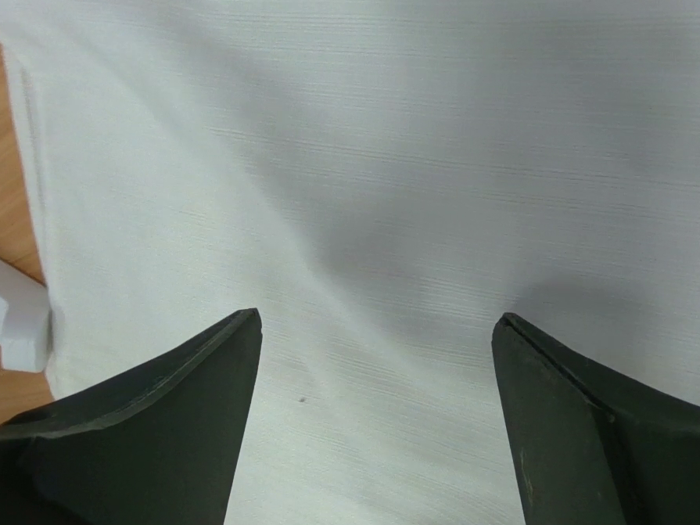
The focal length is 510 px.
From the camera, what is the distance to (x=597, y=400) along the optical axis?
0.261ft

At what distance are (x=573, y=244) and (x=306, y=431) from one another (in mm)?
123

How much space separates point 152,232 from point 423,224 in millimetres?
115

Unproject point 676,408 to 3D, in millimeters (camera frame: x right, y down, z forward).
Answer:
(51, 23, 75)

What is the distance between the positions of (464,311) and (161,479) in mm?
100

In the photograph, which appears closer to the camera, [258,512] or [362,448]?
[362,448]

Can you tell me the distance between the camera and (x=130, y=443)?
2.99 inches

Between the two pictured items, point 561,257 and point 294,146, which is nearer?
point 561,257

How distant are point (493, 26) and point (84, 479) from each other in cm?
13.4

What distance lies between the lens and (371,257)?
16.6 cm

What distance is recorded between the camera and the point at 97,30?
0.195 metres

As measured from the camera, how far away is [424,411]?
172mm

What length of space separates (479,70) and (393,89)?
2.6 cm

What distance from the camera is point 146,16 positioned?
0.601 feet

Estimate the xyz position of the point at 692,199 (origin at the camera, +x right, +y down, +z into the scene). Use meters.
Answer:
(0.086, -0.016, 0.121)

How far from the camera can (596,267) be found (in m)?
0.136

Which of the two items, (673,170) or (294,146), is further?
(294,146)

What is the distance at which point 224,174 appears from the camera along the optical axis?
184mm

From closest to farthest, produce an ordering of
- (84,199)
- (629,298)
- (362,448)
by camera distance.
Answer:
1. (629,298)
2. (362,448)
3. (84,199)

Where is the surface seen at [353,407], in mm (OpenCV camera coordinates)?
(2, 53, 186)

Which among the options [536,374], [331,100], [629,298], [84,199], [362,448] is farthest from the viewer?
[84,199]

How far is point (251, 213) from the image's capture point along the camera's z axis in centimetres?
18.4
